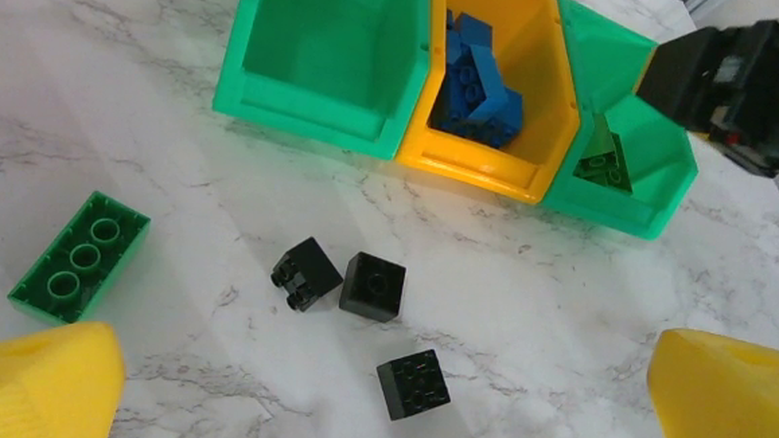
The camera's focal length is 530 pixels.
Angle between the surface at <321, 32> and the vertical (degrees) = 89
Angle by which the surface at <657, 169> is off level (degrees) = 90
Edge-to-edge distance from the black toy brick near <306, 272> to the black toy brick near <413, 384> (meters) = 0.051
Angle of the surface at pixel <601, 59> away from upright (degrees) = 3
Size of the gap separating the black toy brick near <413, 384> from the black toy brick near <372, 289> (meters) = 0.022
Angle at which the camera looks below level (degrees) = 54
